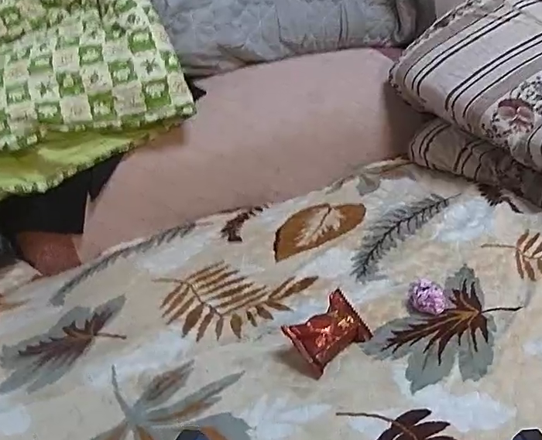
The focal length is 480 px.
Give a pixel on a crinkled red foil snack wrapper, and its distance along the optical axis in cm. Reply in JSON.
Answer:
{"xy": [325, 332], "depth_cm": 36.7}

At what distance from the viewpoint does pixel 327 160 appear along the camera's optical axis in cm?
77.6

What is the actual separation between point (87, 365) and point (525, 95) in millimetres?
635

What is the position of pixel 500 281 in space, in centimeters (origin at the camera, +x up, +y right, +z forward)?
(-5.7, 22.7, 43.2)

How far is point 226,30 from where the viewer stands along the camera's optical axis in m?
0.769

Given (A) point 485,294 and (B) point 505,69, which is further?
(B) point 505,69

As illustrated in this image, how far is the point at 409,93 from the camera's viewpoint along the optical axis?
2.467 feet

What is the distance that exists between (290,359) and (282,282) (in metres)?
0.115

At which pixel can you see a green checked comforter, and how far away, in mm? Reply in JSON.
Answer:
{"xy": [40, 58], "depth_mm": 633}

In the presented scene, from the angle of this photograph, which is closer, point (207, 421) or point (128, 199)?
point (207, 421)

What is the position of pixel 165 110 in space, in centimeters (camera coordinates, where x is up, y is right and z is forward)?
(15.9, -15.3, 66.2)

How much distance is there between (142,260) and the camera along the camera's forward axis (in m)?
0.599

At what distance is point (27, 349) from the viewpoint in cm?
45.5

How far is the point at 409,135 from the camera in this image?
32.08 inches

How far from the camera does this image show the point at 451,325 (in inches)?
15.25

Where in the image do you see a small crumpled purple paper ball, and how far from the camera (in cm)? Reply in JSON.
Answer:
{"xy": [426, 295], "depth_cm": 40.4}

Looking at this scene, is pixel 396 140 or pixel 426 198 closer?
pixel 426 198

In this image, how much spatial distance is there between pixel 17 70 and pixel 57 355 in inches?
17.20

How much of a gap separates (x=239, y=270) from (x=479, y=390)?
301 millimetres

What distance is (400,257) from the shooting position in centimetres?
50.2
